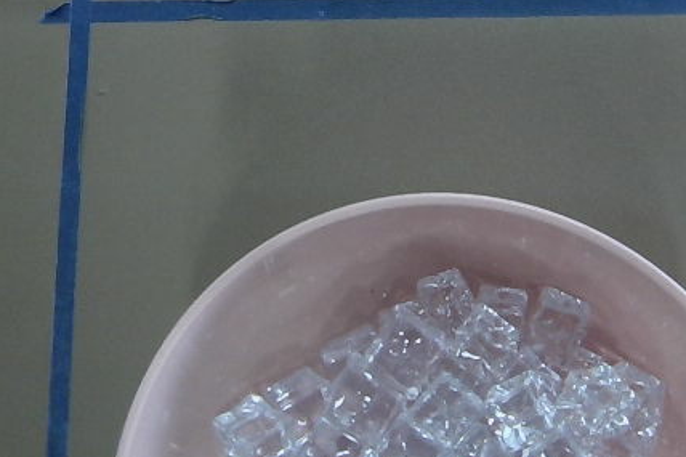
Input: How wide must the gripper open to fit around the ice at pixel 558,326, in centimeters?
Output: 2.0
